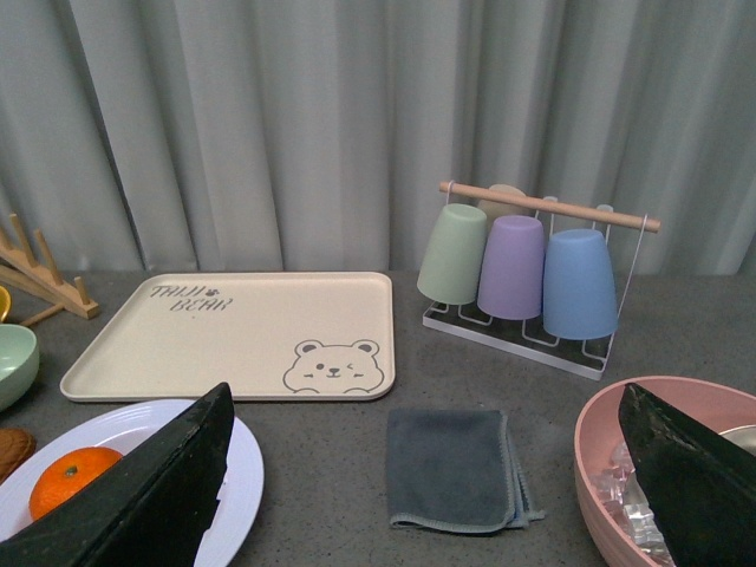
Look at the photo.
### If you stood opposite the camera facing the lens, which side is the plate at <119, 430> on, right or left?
right

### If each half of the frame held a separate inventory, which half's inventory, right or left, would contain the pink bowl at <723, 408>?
right

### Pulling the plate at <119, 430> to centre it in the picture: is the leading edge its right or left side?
right

